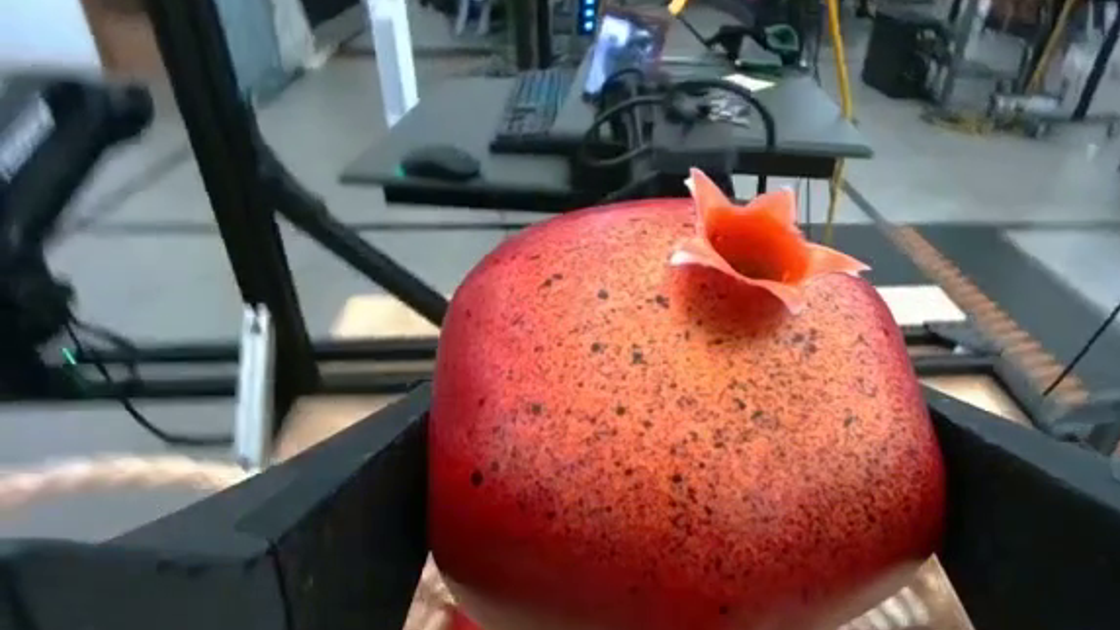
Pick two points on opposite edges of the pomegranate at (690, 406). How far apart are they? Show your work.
Actual span ≈ 6.8 cm
Edge pixels: (430, 406), (927, 406)
Span in pixels = 927 − 430 = 497 px
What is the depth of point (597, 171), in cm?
92.9
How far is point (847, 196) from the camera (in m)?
3.141
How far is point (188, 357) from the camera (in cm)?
63.2
